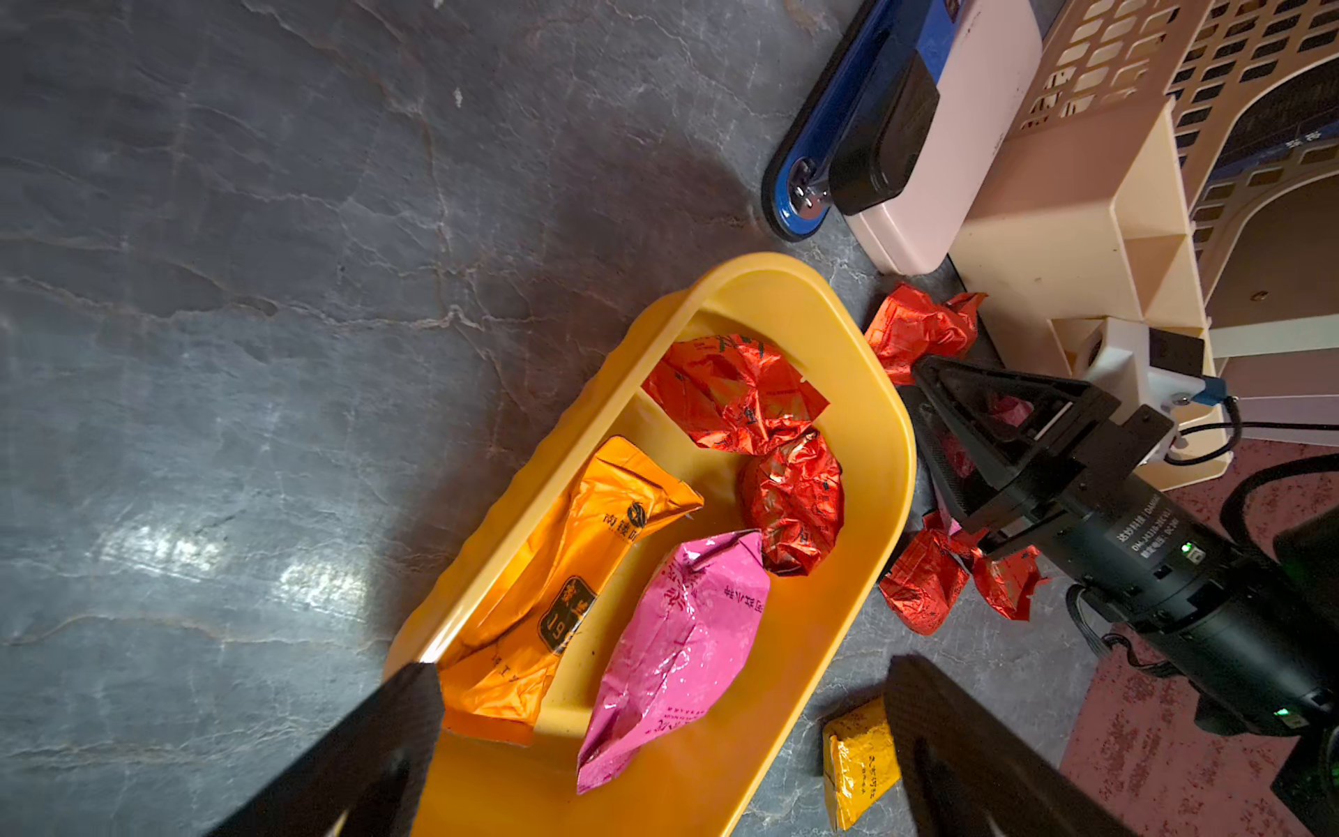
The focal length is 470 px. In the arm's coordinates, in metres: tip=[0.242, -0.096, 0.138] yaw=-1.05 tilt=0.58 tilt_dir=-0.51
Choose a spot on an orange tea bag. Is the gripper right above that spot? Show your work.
Orange tea bag: at (571, 574)
Where the gripper would land: (537, 512)
Error right in the image: about 0.012 m
Error up in the image: about -0.027 m
Image right, in the arm's axes = (cos(yaw), sin(yaw)) = (cos(-1.05), sin(-1.05)) = (0.498, -0.867)
Image up, in the arm's axes = (-sin(yaw), cos(yaw)) = (0.867, 0.498)
Move = error right * image right + error up * image up = 0.012 * (0.498, -0.867) + (-0.027) * (0.867, 0.498) = (-0.017, -0.024) m
Goal = tip + move = (0.242, -0.096) + (-0.017, -0.024) = (0.225, -0.120) m
Length of the move = sqrt((-0.017)^2 + (-0.024)^2) = 0.029 m
Lined up (within 0.02 m)? 0.029 >= 0.02, so no
